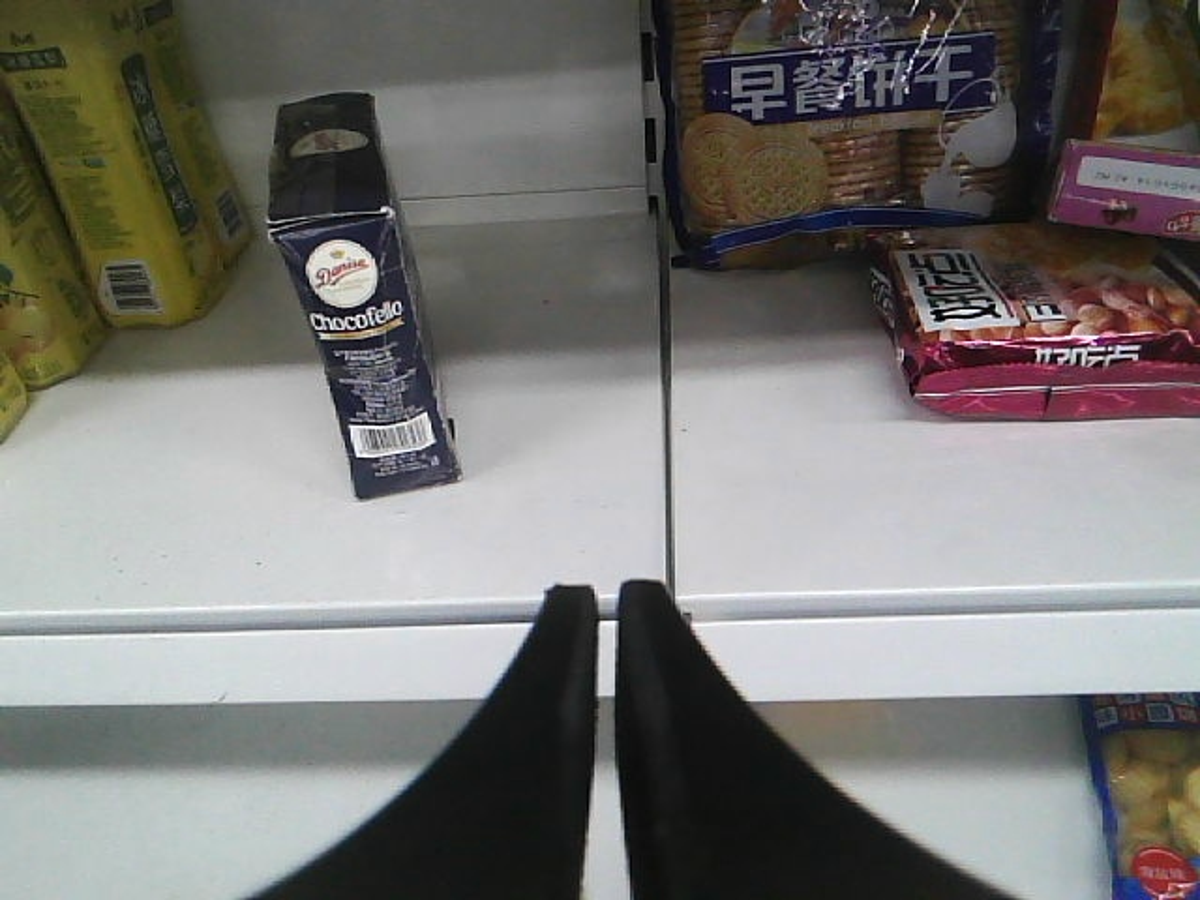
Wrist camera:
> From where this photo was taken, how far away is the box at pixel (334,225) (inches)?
12.2
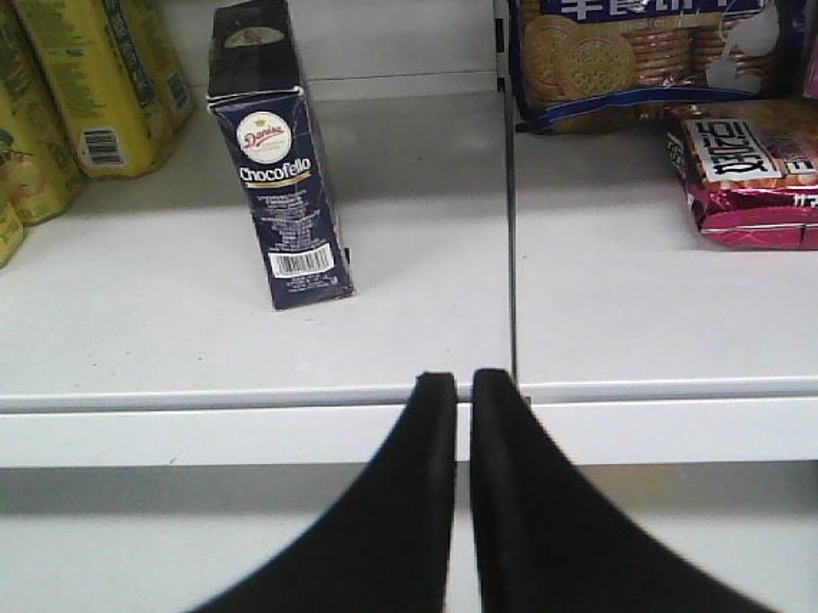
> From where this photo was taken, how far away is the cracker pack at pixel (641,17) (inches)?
18.0
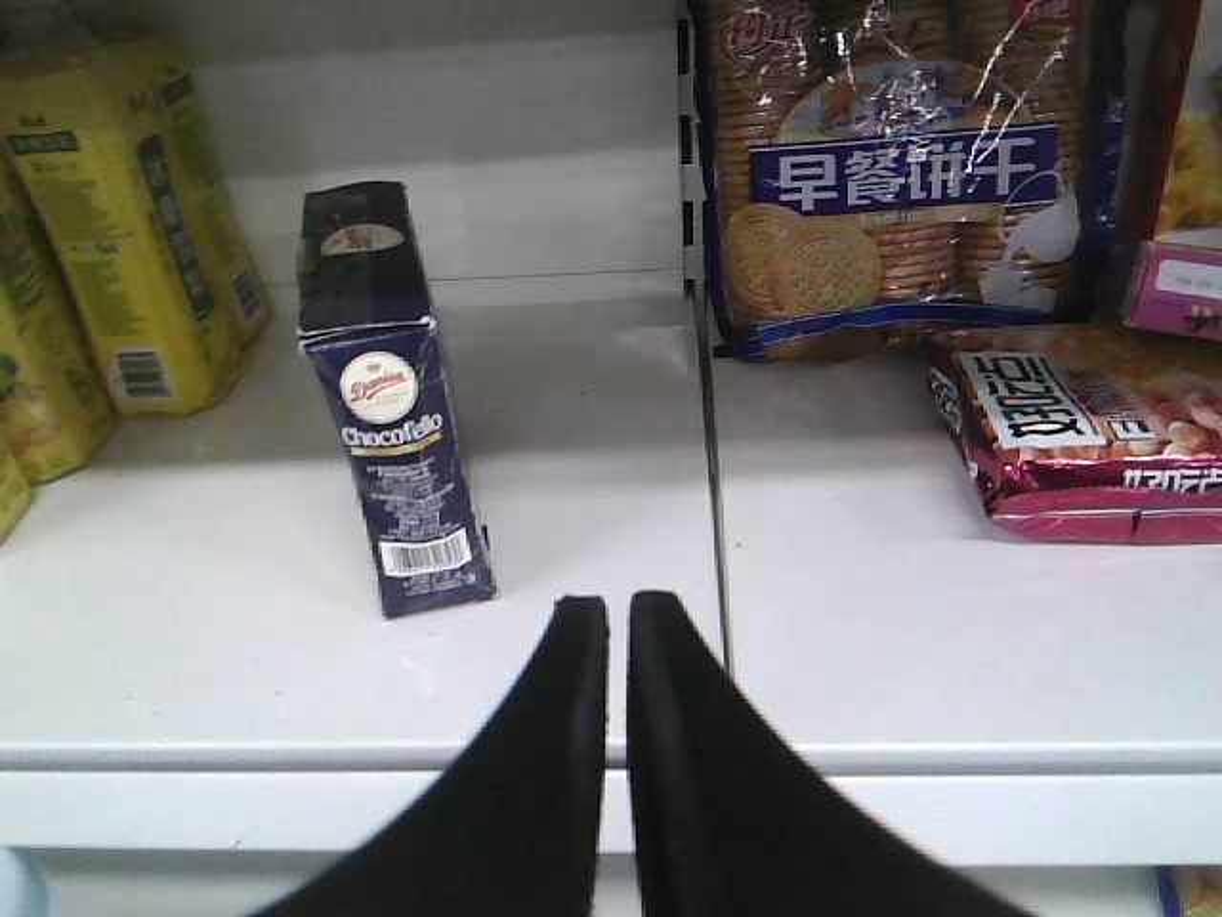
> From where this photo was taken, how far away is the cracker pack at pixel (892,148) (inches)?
17.2
